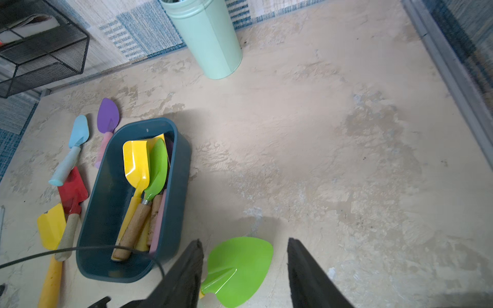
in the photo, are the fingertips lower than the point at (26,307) no
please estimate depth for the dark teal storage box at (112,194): 34 cm
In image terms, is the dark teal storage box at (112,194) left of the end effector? yes
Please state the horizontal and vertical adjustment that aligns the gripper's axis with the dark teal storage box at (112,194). left by 26 cm and down by 13 cm
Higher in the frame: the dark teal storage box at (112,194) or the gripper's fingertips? the dark teal storage box at (112,194)
